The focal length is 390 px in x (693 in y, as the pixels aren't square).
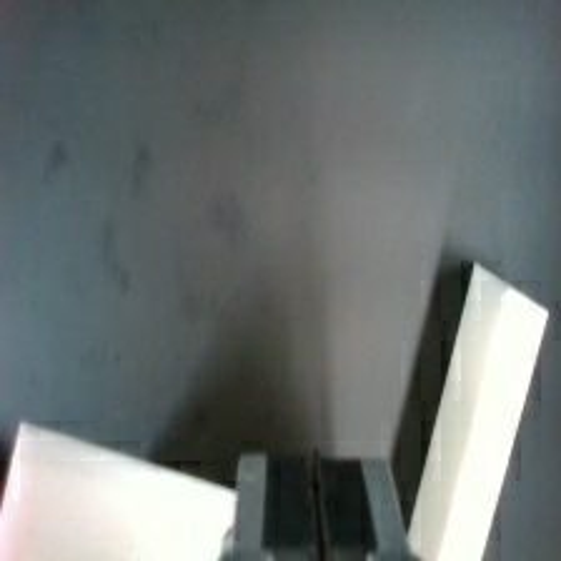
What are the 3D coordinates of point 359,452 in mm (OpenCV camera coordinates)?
(40, 53, 213)

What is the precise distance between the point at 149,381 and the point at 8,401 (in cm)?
7.0

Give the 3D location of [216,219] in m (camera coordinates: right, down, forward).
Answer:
(-0.033, -0.016, 0.193)

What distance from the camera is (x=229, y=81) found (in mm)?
186

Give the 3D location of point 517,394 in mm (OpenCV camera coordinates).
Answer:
(106, 30, 181)

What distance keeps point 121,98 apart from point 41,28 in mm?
38

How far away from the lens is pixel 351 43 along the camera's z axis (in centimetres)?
18.7

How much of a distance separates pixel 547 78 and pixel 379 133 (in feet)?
0.275

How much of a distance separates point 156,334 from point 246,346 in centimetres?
4.5

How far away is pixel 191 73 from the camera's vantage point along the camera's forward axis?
184mm

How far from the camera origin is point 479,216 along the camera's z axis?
20.1cm

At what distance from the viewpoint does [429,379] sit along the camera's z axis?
21.0cm

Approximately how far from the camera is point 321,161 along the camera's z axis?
0.632 ft

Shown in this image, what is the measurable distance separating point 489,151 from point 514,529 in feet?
0.399

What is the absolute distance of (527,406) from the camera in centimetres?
21.5

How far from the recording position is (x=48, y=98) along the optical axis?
182 millimetres

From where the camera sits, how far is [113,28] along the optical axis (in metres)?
0.180

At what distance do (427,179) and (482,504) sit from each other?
9.1 centimetres
